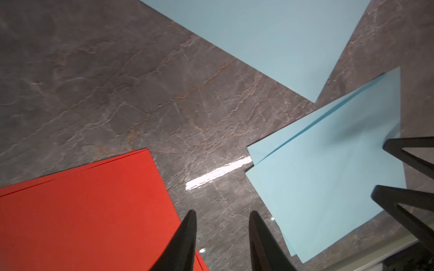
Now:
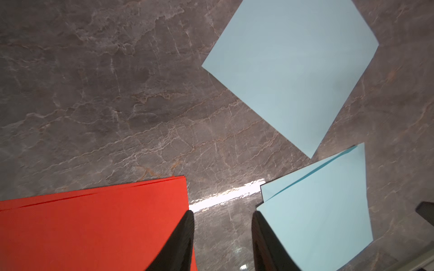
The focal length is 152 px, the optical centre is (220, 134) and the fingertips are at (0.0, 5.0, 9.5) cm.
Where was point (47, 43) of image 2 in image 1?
out of view
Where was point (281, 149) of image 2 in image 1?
[270, 97]
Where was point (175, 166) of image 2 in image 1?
[132, 139]
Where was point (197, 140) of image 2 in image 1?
[150, 103]
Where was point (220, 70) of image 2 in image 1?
out of view
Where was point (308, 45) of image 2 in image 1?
out of view
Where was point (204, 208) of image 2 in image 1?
[182, 180]
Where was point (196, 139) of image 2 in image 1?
[149, 102]
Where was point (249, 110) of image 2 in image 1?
[213, 49]
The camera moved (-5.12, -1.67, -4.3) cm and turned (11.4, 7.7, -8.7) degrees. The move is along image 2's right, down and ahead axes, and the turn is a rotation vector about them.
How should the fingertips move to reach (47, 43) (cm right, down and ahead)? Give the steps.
In image 1: out of view, so can't triangulate
Estimated depth ≈ 12.8 cm
Right of the camera ≈ -14.6 cm
Down from the camera ≈ -7.1 cm
Offset = (right, down, depth) - fingertips = (-14.6, -7.1, 12.8) - (0.0, 5.0, 9.5) = (-14.6, -12.1, 3.3) cm
If I closed now, would that point be between the fingertips? no
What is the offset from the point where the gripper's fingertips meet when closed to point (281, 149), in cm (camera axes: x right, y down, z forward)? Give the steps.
In image 1: (270, 97)
Lens distortion: small
Without the rotation = (270, 97) rotated by (-11.4, -7.7, 8.7) degrees = (250, 135)
Disparity in x = 250 - 281 = -31 px
Pixels from centre = 250 - 220 = 30 px
Depth = (focal length * move right - pixels from centre * move ahead) / disparity = (152 * (-5.12) - 30 * (-4.3)) / (-31) = (-778.24 - (-129)) / (-31) = -649.24 / (-31) = 20.9 cm
Right of the camera = (x - centre x) * depth / focal length = (281 - 220) * 20.9 / 152 = 8.4 cm
Down from the camera = (y - centre y) * depth / focal length = (149 - 134) * 20.9 / 152 = 2.1 cm
Offset = (right, down, depth) - fingertips = (8.4, 2.1, 20.9) - (0.0, 5.0, 9.5) = (8.4, -2.9, 11.4) cm
If I closed now, would that point be between the fingertips? no
